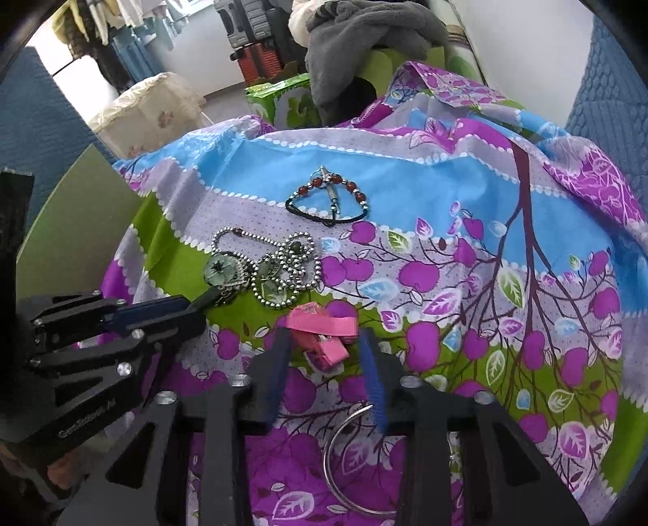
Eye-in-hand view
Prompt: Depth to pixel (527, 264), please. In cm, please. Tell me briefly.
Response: Judging by eye, pixel (527, 264) is 12.5 centimeters from the camera.

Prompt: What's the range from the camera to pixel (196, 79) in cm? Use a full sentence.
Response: In this image, the depth of pixel (196, 79) is roughly 152.2 centimeters.

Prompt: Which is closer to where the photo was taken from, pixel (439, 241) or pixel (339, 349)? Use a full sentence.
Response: Comparing pixel (439, 241) with pixel (339, 349), the nearer to the camera is pixel (339, 349).

